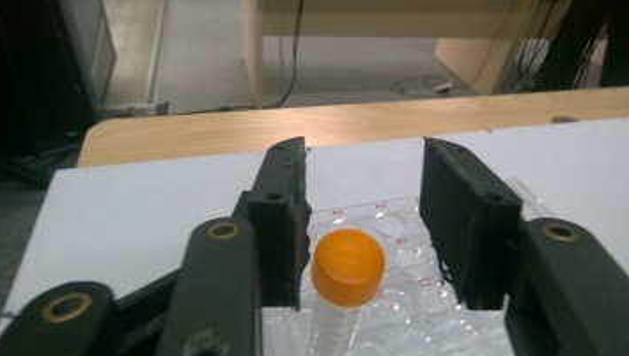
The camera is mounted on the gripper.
(1) What's farther from the viewpoint: pixel (45, 241) or pixel (454, 2)?
Solution: pixel (454, 2)
(2) What's farther from the viewpoint: pixel (209, 57) or pixel (365, 9)?
Solution: pixel (209, 57)
(3) What's farther from the viewpoint: pixel (491, 121) or pixel (98, 103)?
Solution: pixel (98, 103)
(4) How much distance separates the camera from pixel (213, 43), in feet?
Solution: 7.2
(5) Q: distance between pixel (365, 9) and pixel (491, 121), in feet?
Solution: 3.8
(6) How long would a straight line from pixel (98, 103) to pixel (209, 57) be, in feet?
Solution: 2.6
